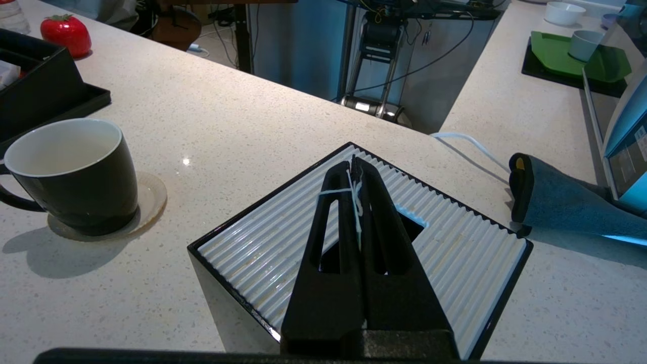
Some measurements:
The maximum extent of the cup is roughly 4.6 in.
